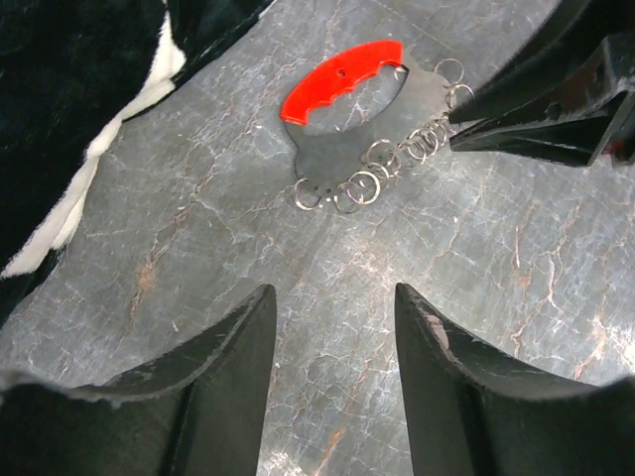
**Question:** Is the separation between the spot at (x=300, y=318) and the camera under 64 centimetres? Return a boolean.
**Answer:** True

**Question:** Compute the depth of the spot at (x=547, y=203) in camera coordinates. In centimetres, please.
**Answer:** 35.3

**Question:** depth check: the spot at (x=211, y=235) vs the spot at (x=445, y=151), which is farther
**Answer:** spot at (x=445, y=151)

